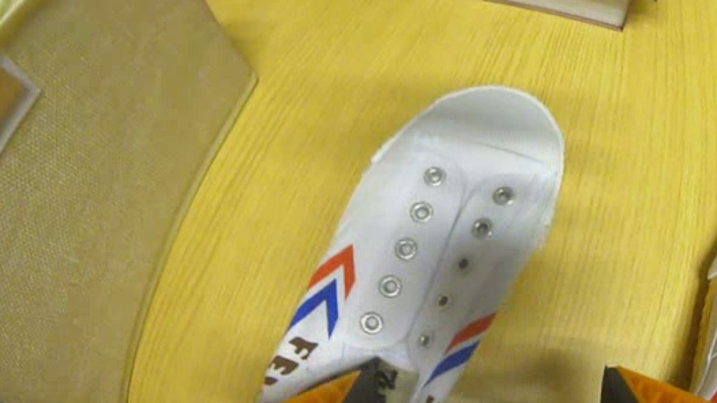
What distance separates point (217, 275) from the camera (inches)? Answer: about 10.2 inches
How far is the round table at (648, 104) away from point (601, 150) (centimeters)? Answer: about 5.6 centimeters
